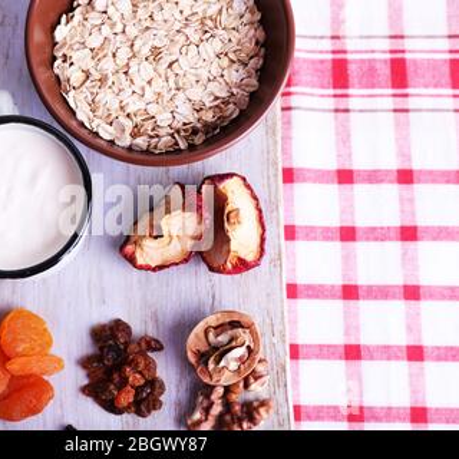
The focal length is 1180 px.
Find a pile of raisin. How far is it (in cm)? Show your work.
Pixel: (124, 372)
Endpoints: (108, 323), (141, 416)
Apparent size = √((141 - 108)² + (416 - 323)²) = 99 px
Physical size ≈ 5.1 cm
Distance = focal length × physical size / apparent size = 1180 × 5.1 / 99 = 60.8 cm
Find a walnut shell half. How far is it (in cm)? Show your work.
Pixel: (210, 352)
Endpoints: (197, 375), (253, 320)
Apparent size = √((253 - 197)² + (375 - 320)²) = 78 px
Physical size ≈ 4.0 cm
Distance = focal length × physical size / apparent size = 1180 × 4.0 / 78 = 60.5 cm
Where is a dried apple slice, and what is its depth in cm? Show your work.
Pixel: (233, 224)
Endpoints: (228, 174), (238, 273)
Apparent size = √((238 - 228)² + (273 - 174)²) = 100 px
Physical size ≈ 5.1 cm
Distance = focal length × physical size / apparent size = 1180 × 5.1 / 100 = 60.2 cm
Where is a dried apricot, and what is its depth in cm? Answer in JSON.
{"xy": [17, 399], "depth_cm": 60.9}
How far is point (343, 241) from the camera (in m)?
0.660
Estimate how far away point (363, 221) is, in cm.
66.1
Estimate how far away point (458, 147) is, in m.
0.665
